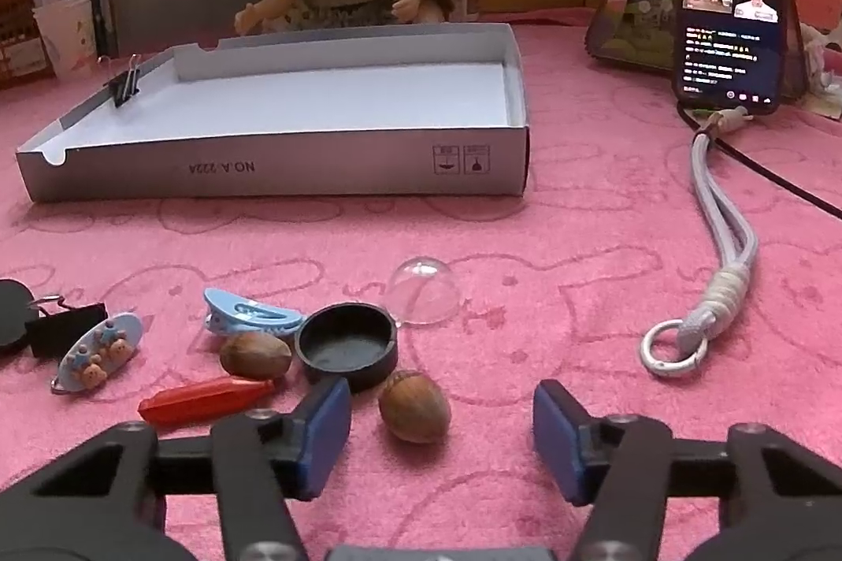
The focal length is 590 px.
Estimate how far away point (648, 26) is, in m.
0.43
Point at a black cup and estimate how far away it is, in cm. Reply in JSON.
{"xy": [348, 347], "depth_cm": 19.8}
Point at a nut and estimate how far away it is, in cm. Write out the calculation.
Pixel: (415, 404)
Edges: (414, 370), (414, 444)
Size in the image = 444 - 370 = 74 px
Real size ≈ 2.2 cm
Depth = focal length · real size / size in the image = 590 · 2.2 / 74 = 17.5 cm
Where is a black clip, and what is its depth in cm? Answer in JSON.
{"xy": [124, 87], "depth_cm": 39.7}
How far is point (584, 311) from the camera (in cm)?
21.1
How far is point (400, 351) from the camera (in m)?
0.20
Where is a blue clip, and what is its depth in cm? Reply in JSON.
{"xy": [250, 313], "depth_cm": 20.1}
